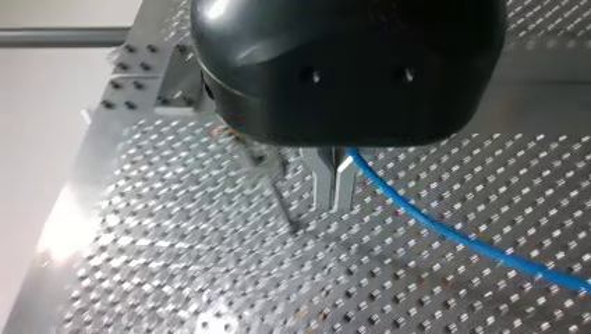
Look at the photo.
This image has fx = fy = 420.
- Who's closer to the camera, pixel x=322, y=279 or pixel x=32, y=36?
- pixel x=322, y=279
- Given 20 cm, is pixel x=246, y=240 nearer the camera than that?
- no
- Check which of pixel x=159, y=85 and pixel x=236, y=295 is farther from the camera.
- pixel x=159, y=85
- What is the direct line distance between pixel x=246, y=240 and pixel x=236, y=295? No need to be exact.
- approximately 5 cm
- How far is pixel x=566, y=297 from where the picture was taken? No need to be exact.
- approximately 34 cm
